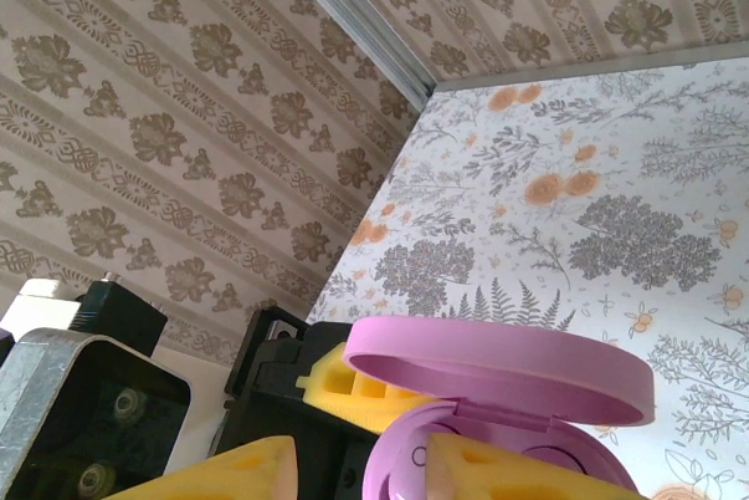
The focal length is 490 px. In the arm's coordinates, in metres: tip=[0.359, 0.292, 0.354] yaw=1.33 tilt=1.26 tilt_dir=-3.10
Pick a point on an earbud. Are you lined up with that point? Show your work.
Earbud: pixel (408, 476)
Spot straight below the gripper: (410, 476)
Error right in the image ≈ -0.001 m
Error up in the image ≈ 0.001 m
Image right, in the arm's axes = (cos(yaw), sin(yaw)) = (cos(1.33), sin(1.33)) = (0.238, 0.971)
Image up, in the arm's axes = (-sin(yaw), cos(yaw)) = (-0.971, 0.238)
Move = error right × image right + error up × image up = -0.001 × (0.238, 0.971) + 0.001 × (-0.971, 0.238) = (-0.001, -0.001) m
New position = tip + move = (0.359, 0.292) + (-0.001, -0.001) = (0.358, 0.291) m
Distance to move = √((-0.001)² + (-0.001)²) = 0.001 m
Lined up (within 0.02 m)? 0.001 < 0.02, so yes
